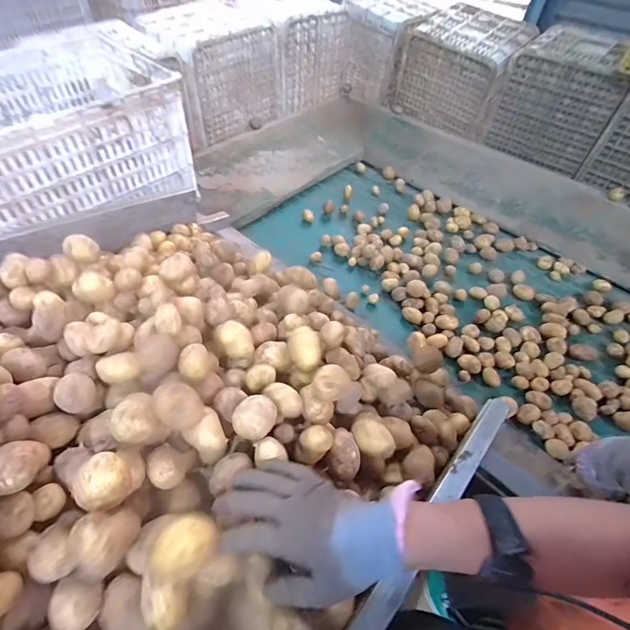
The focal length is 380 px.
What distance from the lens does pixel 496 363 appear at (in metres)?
0.965

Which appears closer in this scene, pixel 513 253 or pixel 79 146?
pixel 79 146

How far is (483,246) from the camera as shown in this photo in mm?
1200

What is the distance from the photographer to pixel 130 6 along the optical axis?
1.279 meters

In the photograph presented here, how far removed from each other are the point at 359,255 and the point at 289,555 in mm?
903

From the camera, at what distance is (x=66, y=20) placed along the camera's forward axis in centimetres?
124.2

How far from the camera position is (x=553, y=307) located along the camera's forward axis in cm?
107.2

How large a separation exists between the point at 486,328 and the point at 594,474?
446 millimetres

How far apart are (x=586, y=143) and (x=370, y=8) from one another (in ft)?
2.828

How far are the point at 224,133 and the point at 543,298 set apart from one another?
111.0cm

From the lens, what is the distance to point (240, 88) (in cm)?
120.6

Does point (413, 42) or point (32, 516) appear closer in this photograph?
point (32, 516)

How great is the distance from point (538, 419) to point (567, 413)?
63mm

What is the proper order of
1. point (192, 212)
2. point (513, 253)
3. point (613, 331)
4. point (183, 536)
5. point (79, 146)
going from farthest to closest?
point (513, 253) → point (613, 331) → point (192, 212) → point (79, 146) → point (183, 536)

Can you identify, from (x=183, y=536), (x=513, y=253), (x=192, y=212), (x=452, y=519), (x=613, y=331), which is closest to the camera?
(x=183, y=536)

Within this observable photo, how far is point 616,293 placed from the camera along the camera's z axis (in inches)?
45.41

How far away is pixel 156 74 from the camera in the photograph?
0.770 metres

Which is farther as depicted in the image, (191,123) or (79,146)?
(191,123)

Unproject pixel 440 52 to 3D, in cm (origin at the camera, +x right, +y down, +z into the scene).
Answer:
(40.0, -84.6, 121.7)

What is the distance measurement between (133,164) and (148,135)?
65 mm

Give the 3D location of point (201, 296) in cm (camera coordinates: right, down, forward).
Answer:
(-18.4, -3.0, 60.5)

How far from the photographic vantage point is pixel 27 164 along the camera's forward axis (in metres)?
0.618

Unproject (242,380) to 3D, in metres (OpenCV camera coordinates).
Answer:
(-0.096, 0.086, 0.500)
